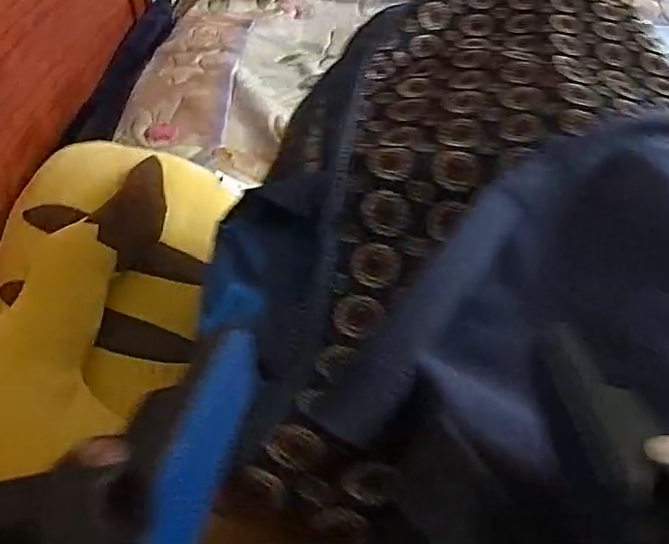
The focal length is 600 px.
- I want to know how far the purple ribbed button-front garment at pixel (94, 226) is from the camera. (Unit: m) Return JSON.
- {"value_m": null}
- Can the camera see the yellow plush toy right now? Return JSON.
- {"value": true}
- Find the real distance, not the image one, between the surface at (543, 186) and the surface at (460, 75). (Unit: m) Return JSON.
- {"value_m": 0.080}
